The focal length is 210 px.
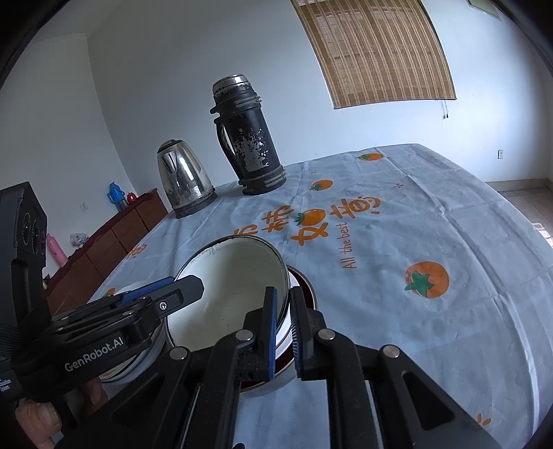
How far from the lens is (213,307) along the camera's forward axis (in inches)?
6.40

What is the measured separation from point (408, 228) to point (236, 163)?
459mm

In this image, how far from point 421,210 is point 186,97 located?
83.10 inches

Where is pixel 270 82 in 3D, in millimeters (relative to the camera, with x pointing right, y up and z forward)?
(-66, 1268, 1392)

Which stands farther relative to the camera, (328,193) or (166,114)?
(166,114)

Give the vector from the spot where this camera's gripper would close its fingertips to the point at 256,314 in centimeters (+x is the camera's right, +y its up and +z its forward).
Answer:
(-1.1, 0.1, -3.5)

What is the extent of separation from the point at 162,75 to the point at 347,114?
1820 mm

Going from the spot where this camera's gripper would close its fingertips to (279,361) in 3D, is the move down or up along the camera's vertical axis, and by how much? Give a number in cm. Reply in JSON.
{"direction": "down", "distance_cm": 3.6}

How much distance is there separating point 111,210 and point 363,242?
2.79 meters

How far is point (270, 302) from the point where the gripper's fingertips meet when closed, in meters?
0.03

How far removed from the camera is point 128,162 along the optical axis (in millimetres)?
2095

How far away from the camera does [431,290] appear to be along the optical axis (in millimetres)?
170

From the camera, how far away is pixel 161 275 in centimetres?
36.7

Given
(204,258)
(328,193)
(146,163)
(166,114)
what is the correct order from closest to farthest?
1. (204,258)
2. (328,193)
3. (166,114)
4. (146,163)

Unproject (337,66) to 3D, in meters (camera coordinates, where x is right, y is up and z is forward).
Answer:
(0.470, 1.366, 1.237)

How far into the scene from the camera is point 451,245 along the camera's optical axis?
0.20 meters

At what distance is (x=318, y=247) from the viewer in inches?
11.41

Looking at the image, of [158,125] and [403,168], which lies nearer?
[403,168]

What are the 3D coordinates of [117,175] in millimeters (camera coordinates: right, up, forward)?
(-2078, 800, 2072)

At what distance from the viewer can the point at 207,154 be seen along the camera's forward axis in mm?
1884

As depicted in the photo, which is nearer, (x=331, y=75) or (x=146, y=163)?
(x=331, y=75)

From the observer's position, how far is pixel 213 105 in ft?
5.17

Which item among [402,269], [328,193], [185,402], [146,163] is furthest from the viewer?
[146,163]

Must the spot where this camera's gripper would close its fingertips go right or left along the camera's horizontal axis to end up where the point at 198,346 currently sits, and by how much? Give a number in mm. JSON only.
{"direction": "left", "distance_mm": 61}

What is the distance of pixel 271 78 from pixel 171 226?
1497 mm

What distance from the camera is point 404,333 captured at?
0.486ft

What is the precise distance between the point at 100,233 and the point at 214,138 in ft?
4.83
